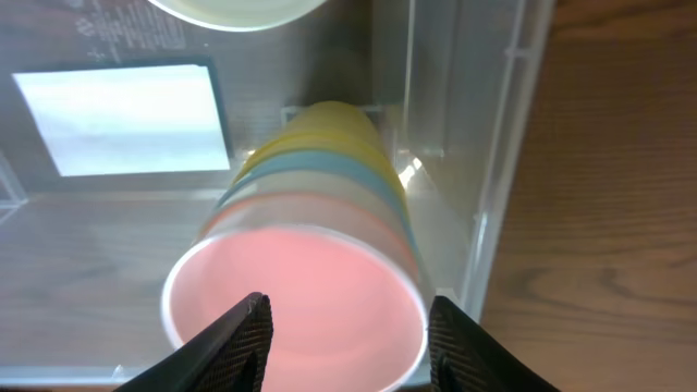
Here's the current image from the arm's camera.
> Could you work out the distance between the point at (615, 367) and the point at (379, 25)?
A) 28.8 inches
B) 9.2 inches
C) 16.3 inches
C
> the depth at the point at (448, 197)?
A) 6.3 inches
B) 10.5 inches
B
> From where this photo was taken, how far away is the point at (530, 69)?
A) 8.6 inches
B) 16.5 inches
A
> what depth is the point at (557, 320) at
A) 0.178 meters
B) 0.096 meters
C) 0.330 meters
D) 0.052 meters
C
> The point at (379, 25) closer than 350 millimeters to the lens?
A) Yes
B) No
A
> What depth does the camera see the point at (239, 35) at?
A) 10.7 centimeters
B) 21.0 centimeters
B
